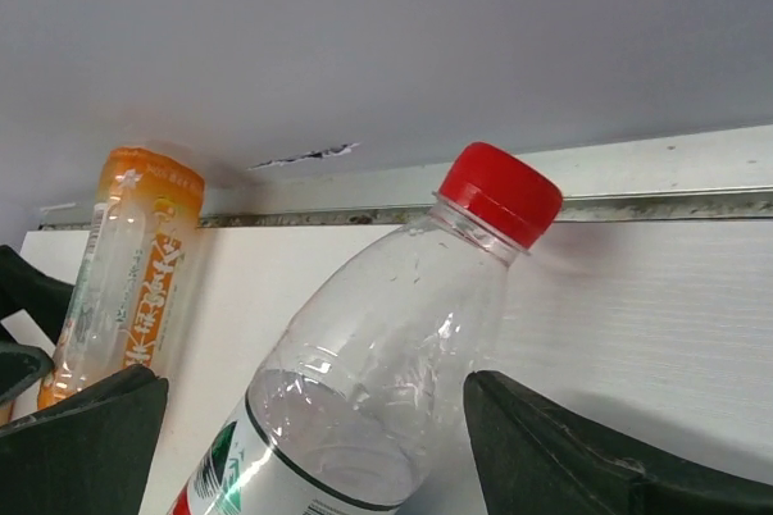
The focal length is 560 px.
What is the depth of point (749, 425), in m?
0.129
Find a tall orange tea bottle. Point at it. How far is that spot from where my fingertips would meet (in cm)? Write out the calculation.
Where the fingertips would meet: pixel (312, 373), depth ≈ 14.9 cm
Tall orange tea bottle: pixel (150, 195), depth ≈ 32.5 cm
Forward = object depth - fingertip depth = 32.5 - 14.9 = 17.6 cm
Right of the fingertips ≈ -9.8 cm
Down from the fingertips ≈ -8.3 cm
Distance = √(forward² + right² + down²) = √(17.6² + (-9.8)² + (-8.3)²) = 21.8 cm
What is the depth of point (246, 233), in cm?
32.4
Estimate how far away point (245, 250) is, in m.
0.321
